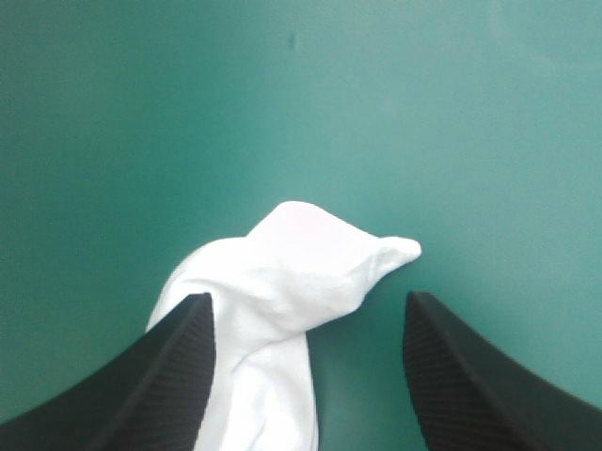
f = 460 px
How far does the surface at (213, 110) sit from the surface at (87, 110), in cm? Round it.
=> 6
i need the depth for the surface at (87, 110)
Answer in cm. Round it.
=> 20
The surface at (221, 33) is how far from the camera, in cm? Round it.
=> 19
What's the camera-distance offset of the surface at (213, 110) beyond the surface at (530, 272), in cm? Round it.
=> 3
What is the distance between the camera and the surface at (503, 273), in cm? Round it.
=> 17
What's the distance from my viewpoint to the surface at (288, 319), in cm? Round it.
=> 16
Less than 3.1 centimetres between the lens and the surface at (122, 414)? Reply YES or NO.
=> NO
